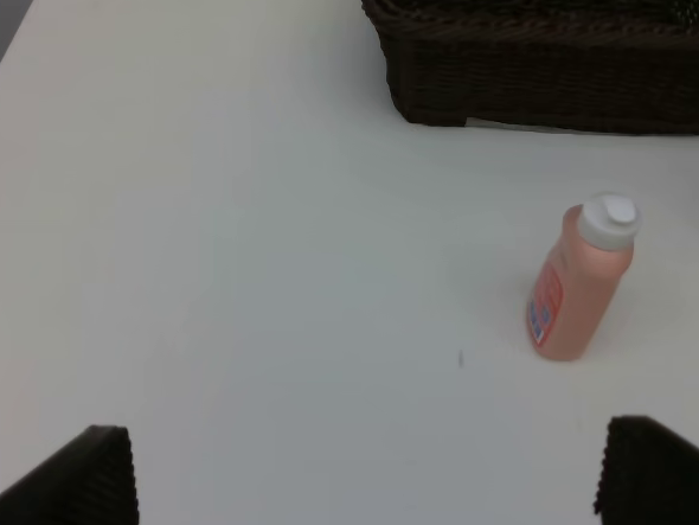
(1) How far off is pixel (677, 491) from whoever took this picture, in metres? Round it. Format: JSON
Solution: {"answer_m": 0.10}
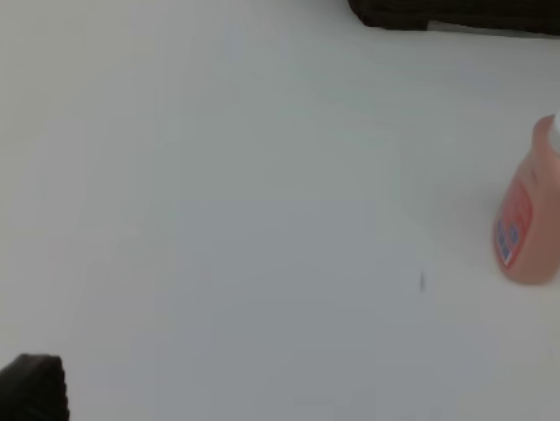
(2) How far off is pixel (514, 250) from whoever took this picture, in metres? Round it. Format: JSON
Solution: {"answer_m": 0.39}
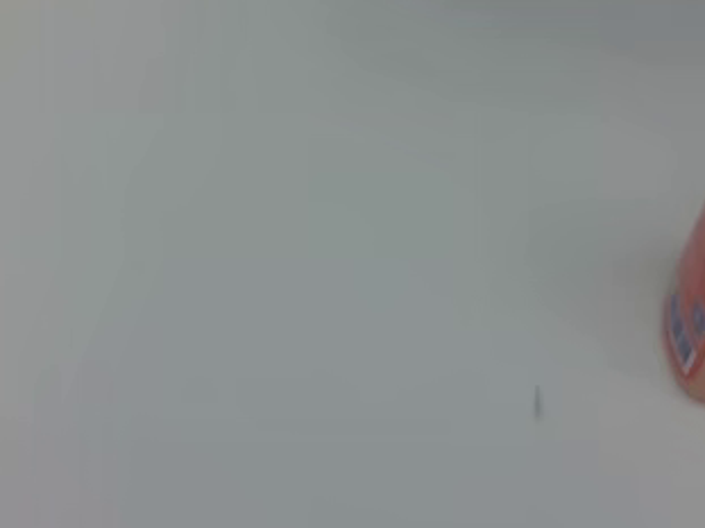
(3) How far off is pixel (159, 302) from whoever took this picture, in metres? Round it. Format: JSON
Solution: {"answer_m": 0.43}
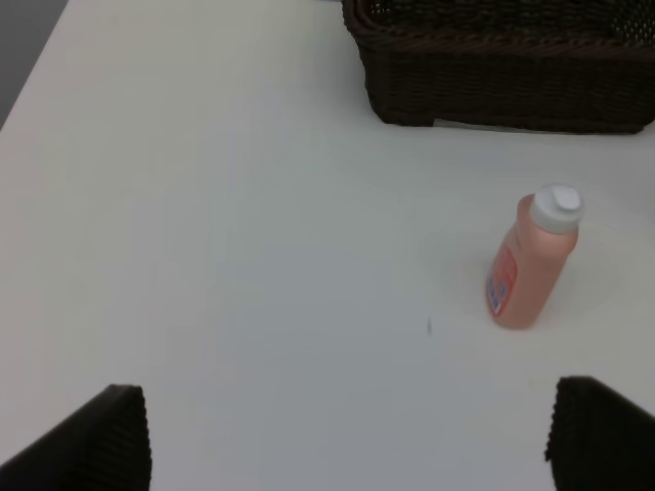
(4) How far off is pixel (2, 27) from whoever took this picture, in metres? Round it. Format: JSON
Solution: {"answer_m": 0.68}
